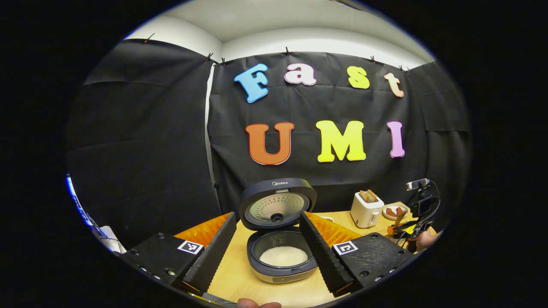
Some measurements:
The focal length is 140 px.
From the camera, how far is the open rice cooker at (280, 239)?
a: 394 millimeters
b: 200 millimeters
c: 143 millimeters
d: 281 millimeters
a: 394 millimeters
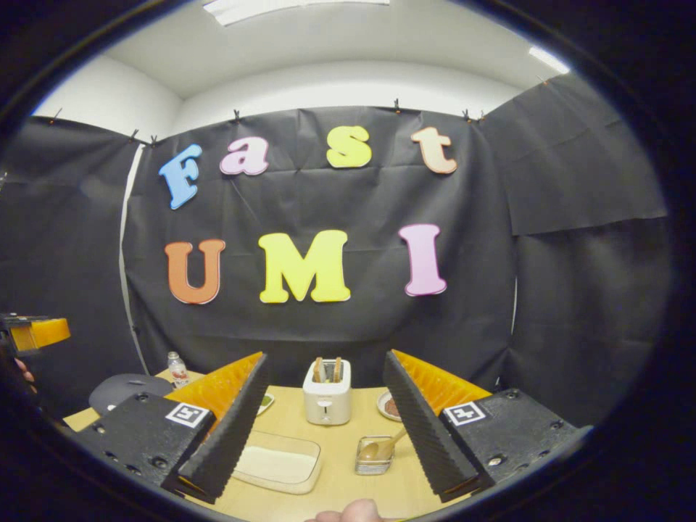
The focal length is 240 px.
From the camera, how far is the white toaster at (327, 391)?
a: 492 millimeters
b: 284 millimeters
a: 492 millimeters
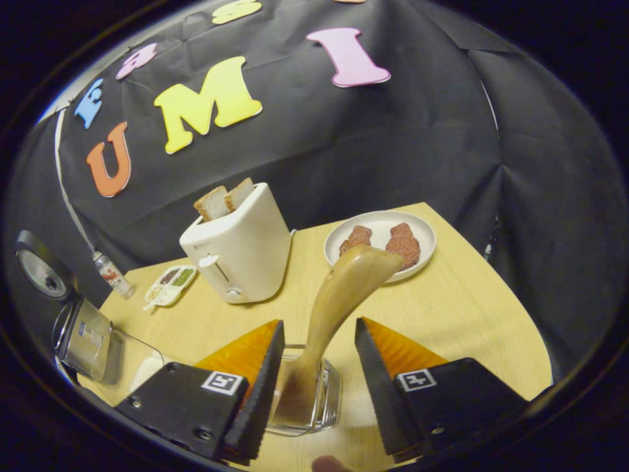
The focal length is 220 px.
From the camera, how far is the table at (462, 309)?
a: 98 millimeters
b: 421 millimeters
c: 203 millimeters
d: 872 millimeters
c: 203 millimeters
